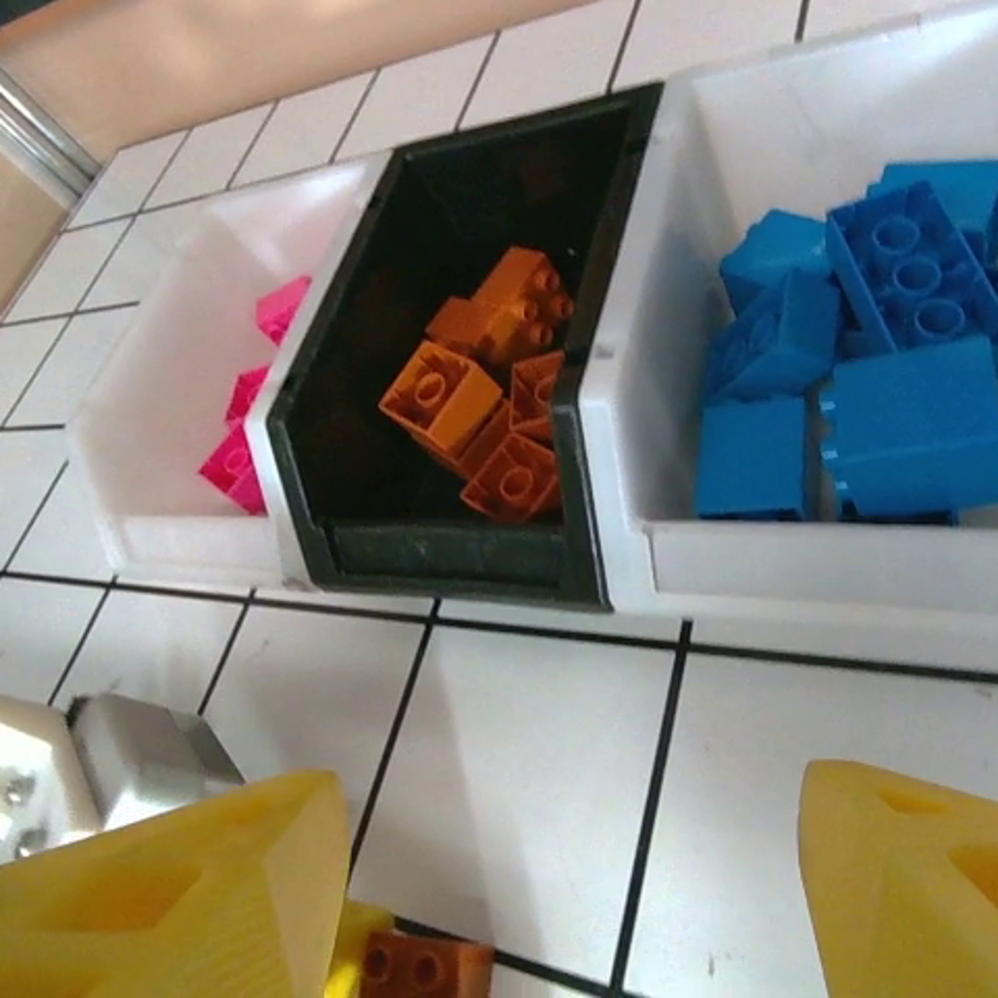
<question>Within 0.023 m, is the end effector aimed at the black container @ [543, 181]? True or false?</question>
<answer>false</answer>
<question>How far must you still advance to be level with the white container @ [789, 129]?</question>
<answer>0.239 m</answer>
<question>Figure out the distance from the fingertips to the orange lego @ [406, 965].</question>
<answer>0.168 m</answer>
<question>Determine whether the gripper is lined up with the white container @ [789, 129] to a tolerance of 0.05 m. True or false?</question>
<answer>false</answer>
<question>Please report the distance between the lens and the black container @ [543, 181].</question>
<answer>0.325 m</answer>
<question>Could you estimate how far the blue brick @ [913, 445] is from the fingertips of the gripper?</question>
<answer>0.147 m</answer>
